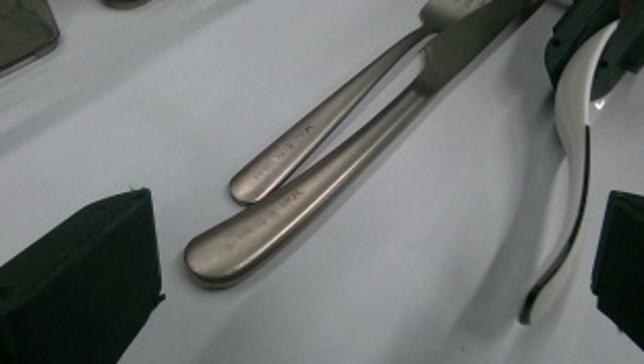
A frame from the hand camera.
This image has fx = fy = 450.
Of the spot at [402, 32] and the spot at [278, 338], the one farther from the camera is the spot at [402, 32].
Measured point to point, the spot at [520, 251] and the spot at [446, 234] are 1.0 inches apart.
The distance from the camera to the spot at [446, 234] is 5.8 inches.
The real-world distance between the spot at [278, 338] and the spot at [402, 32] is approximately 6.0 inches.
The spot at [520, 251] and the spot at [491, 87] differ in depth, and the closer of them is the spot at [520, 251].
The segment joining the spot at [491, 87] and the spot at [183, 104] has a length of 5.1 inches.
